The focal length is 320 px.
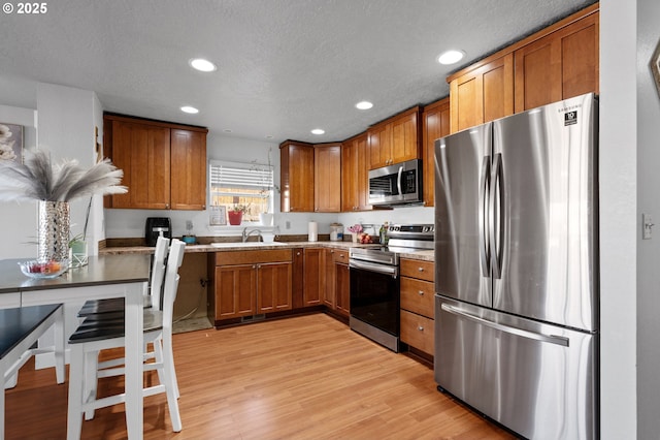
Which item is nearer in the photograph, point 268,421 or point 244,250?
point 268,421

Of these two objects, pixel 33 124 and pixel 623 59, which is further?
pixel 33 124

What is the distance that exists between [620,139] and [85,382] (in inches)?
115

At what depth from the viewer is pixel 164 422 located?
186cm

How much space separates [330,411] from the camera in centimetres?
199

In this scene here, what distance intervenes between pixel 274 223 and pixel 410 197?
2.19m

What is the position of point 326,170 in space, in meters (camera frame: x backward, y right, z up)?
(-4.57, -0.05, 0.71)

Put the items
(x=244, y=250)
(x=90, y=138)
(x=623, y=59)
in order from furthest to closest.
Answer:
(x=244, y=250)
(x=90, y=138)
(x=623, y=59)

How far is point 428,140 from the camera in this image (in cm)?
310

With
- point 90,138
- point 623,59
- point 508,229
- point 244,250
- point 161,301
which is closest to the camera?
point 623,59

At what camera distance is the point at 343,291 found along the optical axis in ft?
12.2

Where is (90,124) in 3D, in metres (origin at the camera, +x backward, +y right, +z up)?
(-2.84, -2.15, 0.86)

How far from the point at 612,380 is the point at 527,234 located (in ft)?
2.35

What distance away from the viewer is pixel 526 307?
1.68 metres

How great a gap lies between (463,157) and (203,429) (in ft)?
7.41

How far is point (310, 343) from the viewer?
3.10 m

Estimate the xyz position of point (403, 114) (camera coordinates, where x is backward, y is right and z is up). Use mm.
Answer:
(-3311, 772, 1107)

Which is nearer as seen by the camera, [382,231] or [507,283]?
[507,283]

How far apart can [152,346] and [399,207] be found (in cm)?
307

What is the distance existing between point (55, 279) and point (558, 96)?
275 cm

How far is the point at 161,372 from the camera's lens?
209cm

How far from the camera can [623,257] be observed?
4.45 feet

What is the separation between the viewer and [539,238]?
163 centimetres
